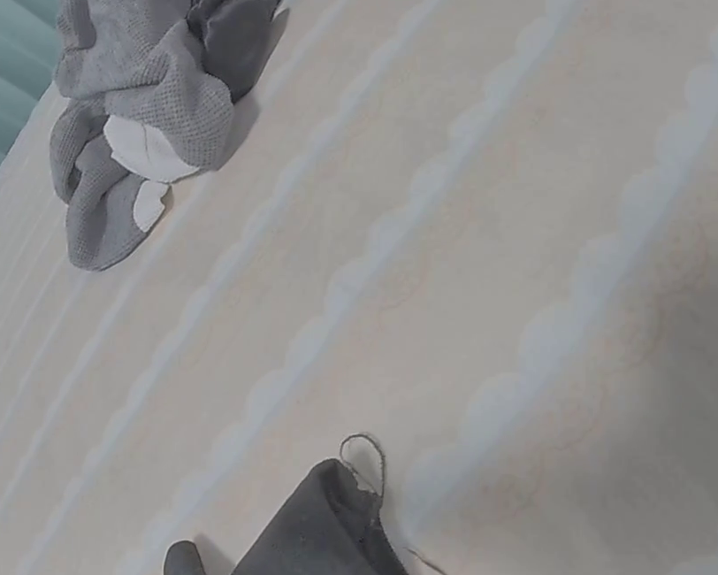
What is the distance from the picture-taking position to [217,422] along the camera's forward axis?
0.627 ft

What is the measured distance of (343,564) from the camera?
0.123 m

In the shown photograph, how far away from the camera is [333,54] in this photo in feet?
0.891

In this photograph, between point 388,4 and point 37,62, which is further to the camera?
point 37,62

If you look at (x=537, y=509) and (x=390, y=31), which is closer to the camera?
(x=537, y=509)

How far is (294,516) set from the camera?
0.138 m

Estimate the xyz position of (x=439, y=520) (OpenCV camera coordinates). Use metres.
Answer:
(0.028, 0.070, 0.133)

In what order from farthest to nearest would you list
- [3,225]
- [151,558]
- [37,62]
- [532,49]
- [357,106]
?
[37,62]
[3,225]
[357,106]
[532,49]
[151,558]

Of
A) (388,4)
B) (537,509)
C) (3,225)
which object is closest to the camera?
(537,509)

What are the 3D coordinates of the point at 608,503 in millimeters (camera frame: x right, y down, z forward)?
(71, 54, 114)

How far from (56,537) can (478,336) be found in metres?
0.266

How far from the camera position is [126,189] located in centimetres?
31.2

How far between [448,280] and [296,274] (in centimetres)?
7.0

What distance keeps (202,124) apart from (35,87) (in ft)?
4.296

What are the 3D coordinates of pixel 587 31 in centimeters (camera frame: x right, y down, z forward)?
(10.1, -10.9, 18.7)

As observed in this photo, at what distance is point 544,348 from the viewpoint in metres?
0.143

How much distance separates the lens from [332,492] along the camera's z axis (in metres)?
0.137

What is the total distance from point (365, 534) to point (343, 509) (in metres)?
0.011

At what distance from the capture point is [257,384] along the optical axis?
0.190m

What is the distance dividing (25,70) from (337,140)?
138.3 centimetres

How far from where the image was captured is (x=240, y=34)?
0.294 m

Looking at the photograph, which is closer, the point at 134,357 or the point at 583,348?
the point at 583,348

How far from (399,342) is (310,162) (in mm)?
115
